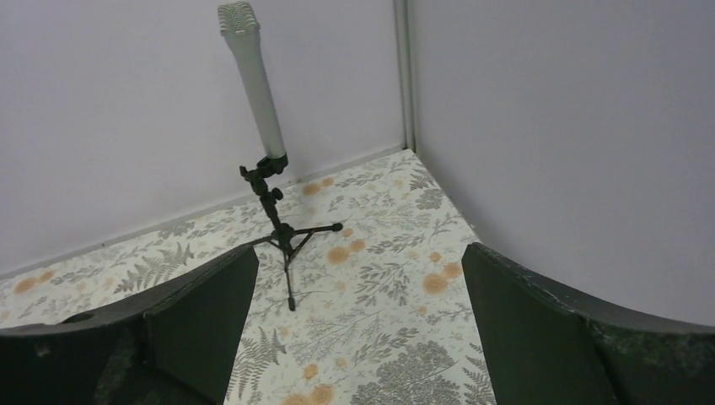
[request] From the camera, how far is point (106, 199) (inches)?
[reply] Looks like 29.3 in.
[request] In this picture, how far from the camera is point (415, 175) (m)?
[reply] Estimated at 0.793 m.
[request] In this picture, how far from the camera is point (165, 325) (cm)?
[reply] About 8.2 cm.
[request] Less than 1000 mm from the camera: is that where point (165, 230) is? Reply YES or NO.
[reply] YES
